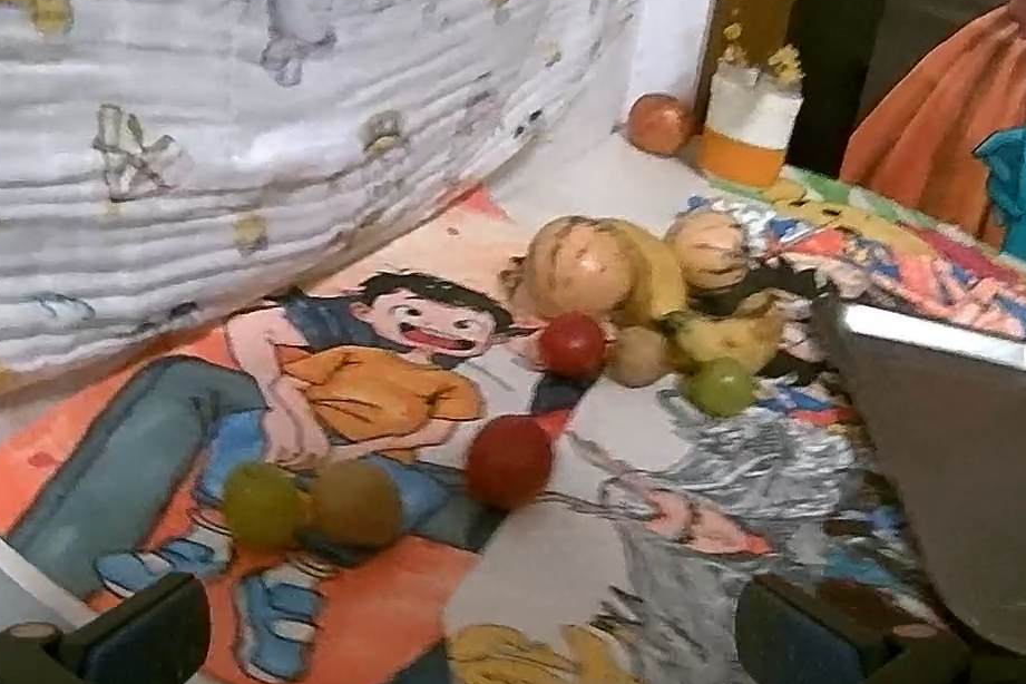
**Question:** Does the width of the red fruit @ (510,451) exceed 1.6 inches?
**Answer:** no

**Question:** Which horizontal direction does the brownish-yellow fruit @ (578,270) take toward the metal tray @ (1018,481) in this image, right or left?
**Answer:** right

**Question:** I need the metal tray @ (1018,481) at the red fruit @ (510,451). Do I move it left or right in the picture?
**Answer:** left

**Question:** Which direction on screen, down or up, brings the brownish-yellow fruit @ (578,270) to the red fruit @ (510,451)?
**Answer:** down

